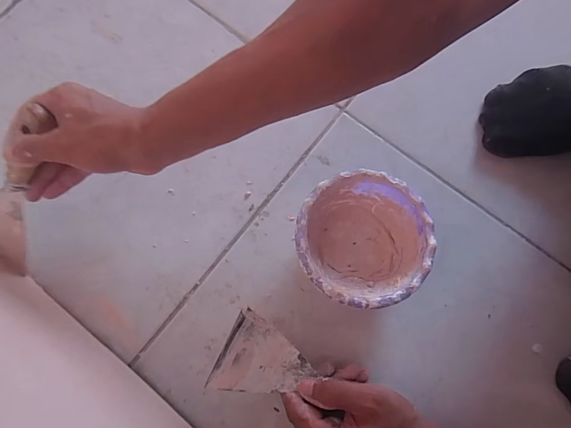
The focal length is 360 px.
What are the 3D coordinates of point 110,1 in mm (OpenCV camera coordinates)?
(-219, -266, 452)

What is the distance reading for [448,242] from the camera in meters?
0.393

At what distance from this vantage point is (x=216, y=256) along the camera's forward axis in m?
0.386

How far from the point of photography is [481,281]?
384 mm

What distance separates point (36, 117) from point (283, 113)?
197 mm

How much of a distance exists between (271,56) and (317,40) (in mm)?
34

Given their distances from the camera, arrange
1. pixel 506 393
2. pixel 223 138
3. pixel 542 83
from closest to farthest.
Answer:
pixel 223 138
pixel 506 393
pixel 542 83

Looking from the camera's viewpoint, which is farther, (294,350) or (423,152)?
(423,152)

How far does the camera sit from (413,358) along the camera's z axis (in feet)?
1.186

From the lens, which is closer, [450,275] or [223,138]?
[223,138]

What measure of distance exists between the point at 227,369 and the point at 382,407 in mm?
131

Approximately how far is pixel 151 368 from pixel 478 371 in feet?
1.074

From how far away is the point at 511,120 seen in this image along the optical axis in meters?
0.397

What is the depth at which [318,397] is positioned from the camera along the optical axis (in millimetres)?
301

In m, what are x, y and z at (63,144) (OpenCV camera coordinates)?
(-0.171, -0.054, 0.278)

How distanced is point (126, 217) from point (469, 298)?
37.7 centimetres

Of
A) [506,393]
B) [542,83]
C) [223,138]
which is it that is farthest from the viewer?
[542,83]

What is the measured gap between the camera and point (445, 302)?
1.236 ft

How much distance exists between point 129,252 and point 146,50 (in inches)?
9.65

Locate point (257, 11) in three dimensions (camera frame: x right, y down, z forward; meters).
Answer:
(-0.034, -0.252, 0.447)

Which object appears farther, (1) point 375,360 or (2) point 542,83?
(2) point 542,83

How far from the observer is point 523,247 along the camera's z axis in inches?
15.38

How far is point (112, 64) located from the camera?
0.432 metres
